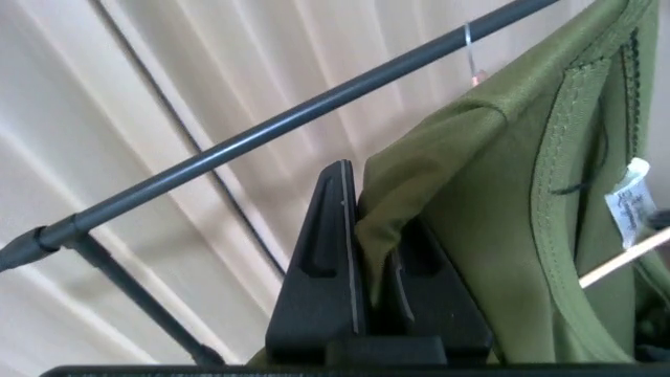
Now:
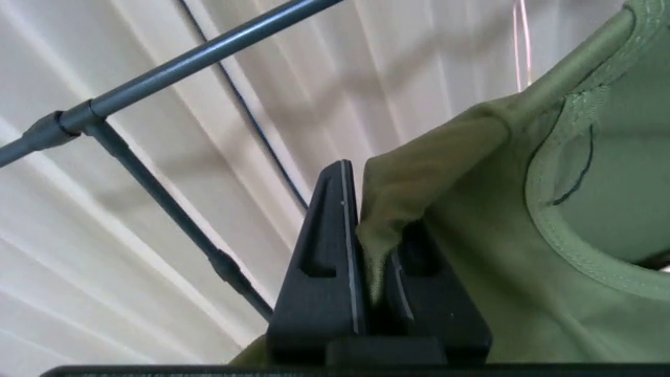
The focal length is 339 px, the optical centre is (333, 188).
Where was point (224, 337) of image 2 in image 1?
out of view
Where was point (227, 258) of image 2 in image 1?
[212, 353]
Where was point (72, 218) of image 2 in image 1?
[34, 308]
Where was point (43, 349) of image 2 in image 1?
out of view
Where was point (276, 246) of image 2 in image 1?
[257, 318]
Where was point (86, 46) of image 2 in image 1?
[62, 140]
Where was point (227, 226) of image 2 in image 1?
[206, 304]
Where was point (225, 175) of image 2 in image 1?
[204, 252]
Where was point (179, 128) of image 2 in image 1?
[157, 210]
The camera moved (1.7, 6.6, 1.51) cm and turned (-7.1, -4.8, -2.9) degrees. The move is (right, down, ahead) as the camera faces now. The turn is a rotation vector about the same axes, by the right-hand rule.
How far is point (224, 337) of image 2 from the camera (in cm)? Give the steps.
In image 1: out of view, so can't triangulate
Depth ≈ 119.7 cm
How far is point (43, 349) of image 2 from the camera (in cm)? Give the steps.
In image 1: out of view, so can't triangulate
Depth ≈ 105.9 cm
